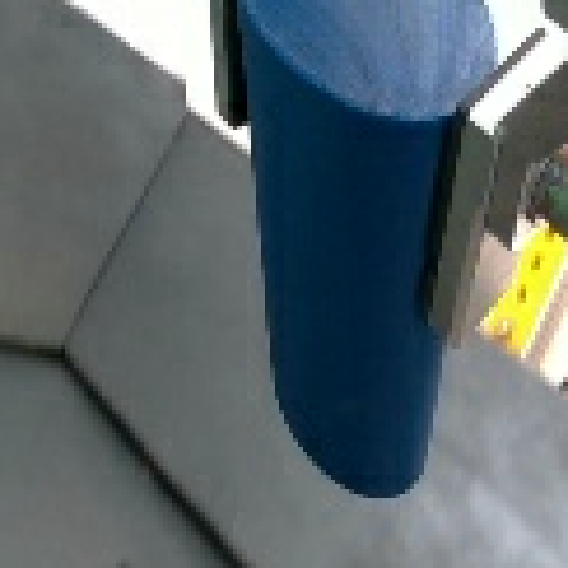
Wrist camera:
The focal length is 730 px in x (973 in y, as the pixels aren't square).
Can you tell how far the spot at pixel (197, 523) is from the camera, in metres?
0.415 m.
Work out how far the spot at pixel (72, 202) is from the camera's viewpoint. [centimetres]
51.3 cm.
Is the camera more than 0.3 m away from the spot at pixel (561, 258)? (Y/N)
Y.
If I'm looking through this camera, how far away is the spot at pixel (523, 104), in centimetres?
10.5 cm.
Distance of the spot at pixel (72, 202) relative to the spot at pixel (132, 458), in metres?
0.153 m.
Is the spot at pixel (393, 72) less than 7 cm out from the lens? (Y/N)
N.
